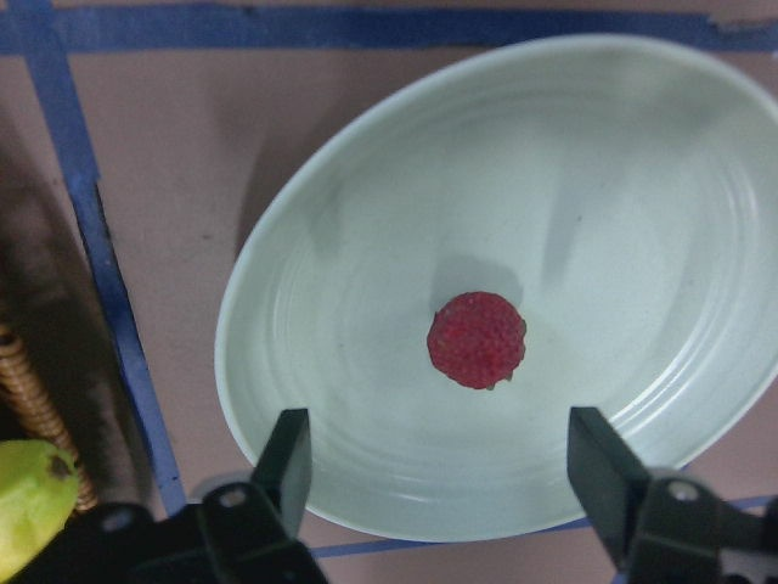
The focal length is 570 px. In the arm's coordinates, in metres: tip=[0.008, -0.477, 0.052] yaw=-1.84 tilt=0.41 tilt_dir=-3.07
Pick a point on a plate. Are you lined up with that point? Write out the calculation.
Plate: pixel (587, 179)
Going straight down, the gripper lands at: (415, 333)
Offset right in the image ≈ 0.053 m
Offset up in the image ≈ 0.052 m
Image right, in the arm's axes = (cos(yaw), sin(yaw)) = (cos(-1.84), sin(-1.84)) = (-0.266, -0.964)
Image up, in the arm's axes = (-sin(yaw), cos(yaw)) = (0.964, -0.266)
Move = offset right × image right + offset up × image up = 0.053 × (-0.266, -0.964) + 0.052 × (0.964, -0.266) = (0.036, -0.065) m
New position = tip + move = (0.008, -0.477) + (0.036, -0.065) = (0.044, -0.542) m
Distance to move = √(0.036² + (-0.065)²) = 0.074 m
Lined up (within 0.02 m)? 0.074 ≥ 0.02, so no
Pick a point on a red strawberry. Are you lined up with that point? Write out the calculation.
Red strawberry: pixel (477, 331)
Going straight down, the gripper lands at: (415, 333)
Offset right in the image ≈ 0.020 m
Offset up in the image ≈ 0.003 m
Image right, in the arm's axes = (cos(yaw), sin(yaw)) = (cos(-1.84), sin(-1.84)) = (-0.266, -0.964)
Image up, in the arm's axes = (-sin(yaw), cos(yaw)) = (0.964, -0.266)
Move = offset right × image right + offset up × image up = 0.020 × (-0.266, -0.964) + 0.003 × (0.964, -0.266) = (-0.002, -0.020) m
New position = tip + move = (0.008, -0.477) + (-0.002, -0.020) = (0.006, -0.497) m
Distance to move = √((-0.002)² + (-0.020)²) = 0.02010 m
Lined up (within 0.02 m)? 0.02010 ≥ 0.02, so no
